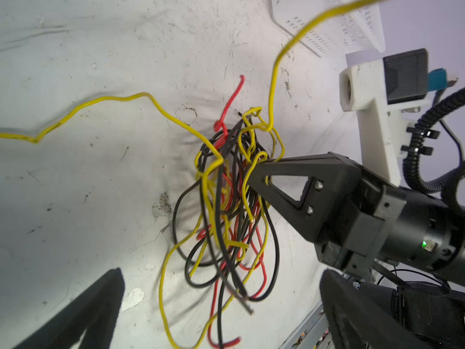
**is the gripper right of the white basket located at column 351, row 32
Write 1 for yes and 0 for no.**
0

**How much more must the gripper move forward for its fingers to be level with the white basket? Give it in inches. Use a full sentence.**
The axial distance from the jaws to the white basket is 13.0 inches.

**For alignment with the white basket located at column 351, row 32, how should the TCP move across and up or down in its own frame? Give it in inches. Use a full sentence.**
The sideways and vertical offset from the gripper's axis to the white basket located at column 351, row 32 is 8.6 inches to the right and 4.9 inches up.

